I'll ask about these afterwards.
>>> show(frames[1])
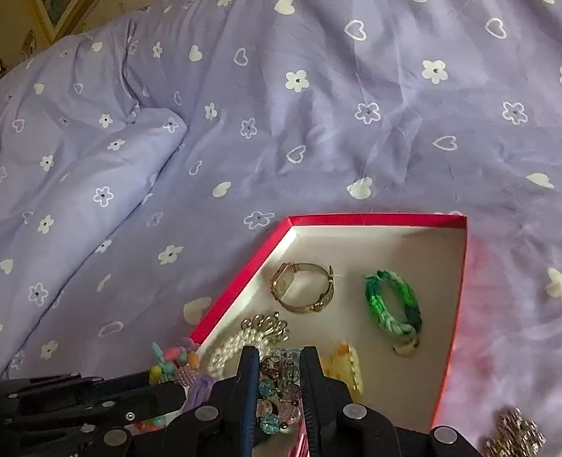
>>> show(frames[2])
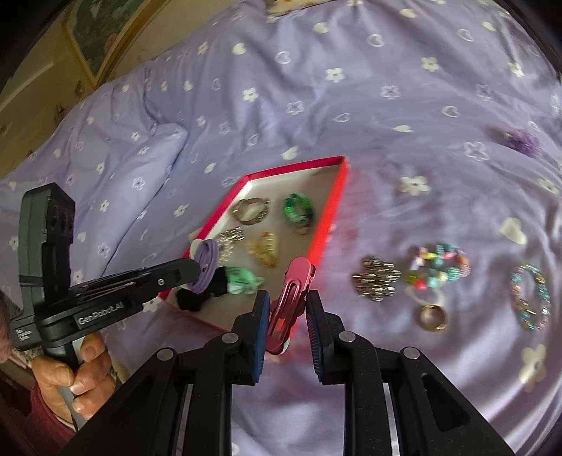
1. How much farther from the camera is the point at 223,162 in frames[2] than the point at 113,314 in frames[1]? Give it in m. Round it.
0.18
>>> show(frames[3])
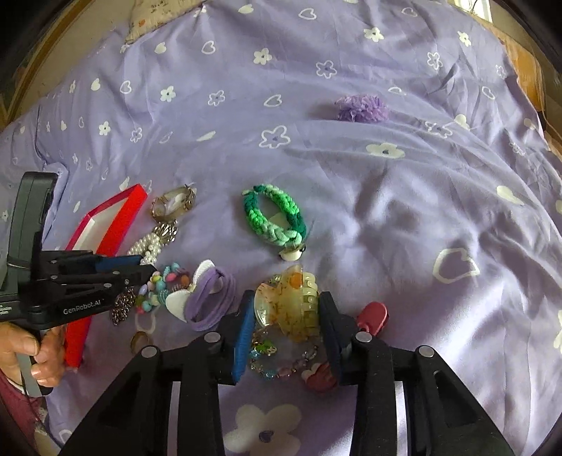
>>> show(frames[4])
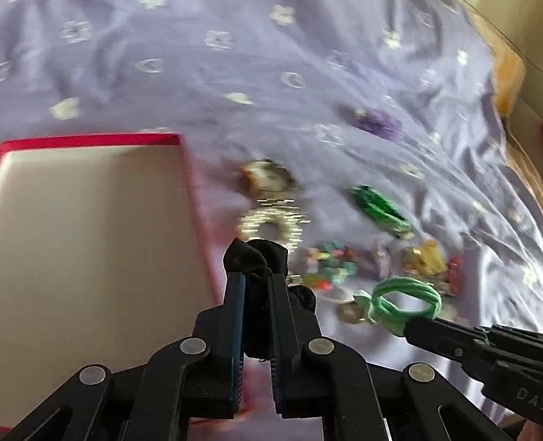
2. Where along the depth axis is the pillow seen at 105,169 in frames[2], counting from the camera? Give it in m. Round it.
0.58
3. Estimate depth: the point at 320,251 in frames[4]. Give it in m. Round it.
0.31
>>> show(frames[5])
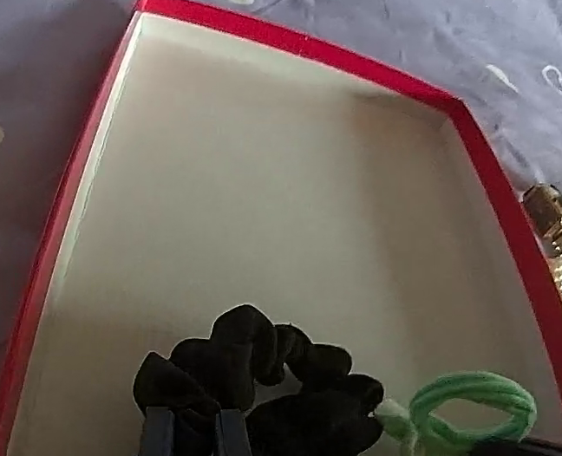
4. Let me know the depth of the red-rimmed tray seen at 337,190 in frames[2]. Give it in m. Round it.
0.27
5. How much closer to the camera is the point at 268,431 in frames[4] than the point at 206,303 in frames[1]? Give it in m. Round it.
0.14
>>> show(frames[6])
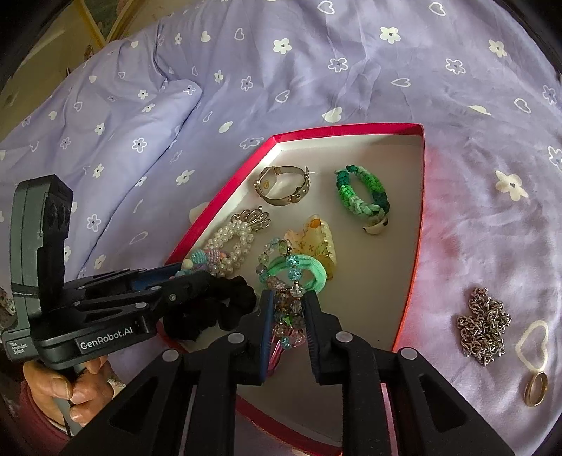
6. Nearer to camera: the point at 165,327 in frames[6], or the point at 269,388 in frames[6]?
point at 269,388 in frames[6]
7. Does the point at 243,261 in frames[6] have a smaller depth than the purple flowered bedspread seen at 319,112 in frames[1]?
yes
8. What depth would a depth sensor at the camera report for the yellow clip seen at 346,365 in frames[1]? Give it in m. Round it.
0.18
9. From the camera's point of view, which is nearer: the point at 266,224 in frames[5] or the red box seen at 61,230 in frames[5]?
red box seen at 61,230 in frames[5]
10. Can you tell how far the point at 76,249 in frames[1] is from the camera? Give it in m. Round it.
0.50
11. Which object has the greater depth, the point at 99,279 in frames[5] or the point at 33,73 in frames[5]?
point at 33,73 in frames[5]
